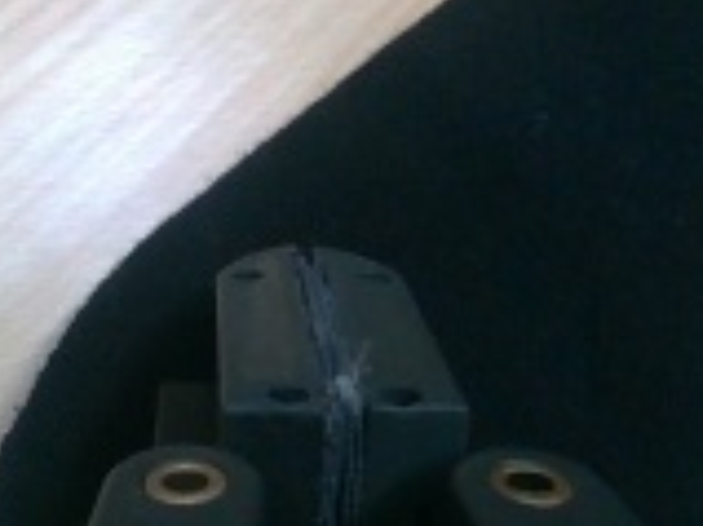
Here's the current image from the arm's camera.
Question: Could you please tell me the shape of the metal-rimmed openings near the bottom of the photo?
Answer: Round, like rings

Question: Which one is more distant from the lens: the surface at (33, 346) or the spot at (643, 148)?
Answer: spot at (643, 148)

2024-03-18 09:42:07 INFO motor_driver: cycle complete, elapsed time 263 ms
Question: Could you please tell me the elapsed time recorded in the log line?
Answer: 263 ms

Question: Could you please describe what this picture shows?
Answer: A dark gripper with a frayed, greyish strip running between its jaws is seen over a large black area, with a pale, wood-like surface at the upper left.

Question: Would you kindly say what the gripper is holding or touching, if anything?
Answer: There seems to be some thin, frayed, greyish fabric-like material pinched between its jaws.

